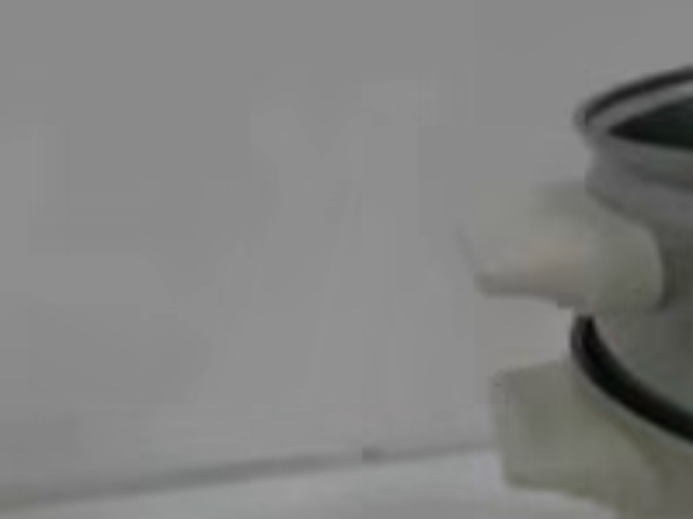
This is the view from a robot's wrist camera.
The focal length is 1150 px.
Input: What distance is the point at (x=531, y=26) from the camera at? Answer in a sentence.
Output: The camera is 24.6 in from the point at (x=531, y=26).
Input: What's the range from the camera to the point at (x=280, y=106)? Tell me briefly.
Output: 24.3 in.
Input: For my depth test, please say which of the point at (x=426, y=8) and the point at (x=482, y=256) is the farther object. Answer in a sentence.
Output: I think the point at (x=426, y=8).
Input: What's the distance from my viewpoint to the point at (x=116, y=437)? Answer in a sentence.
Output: I'd say 25.6 in.
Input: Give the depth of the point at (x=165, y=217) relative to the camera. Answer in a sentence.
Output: I'd say 24.6 in.
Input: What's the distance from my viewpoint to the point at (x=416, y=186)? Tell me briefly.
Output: Somewhere near 25.1 in.
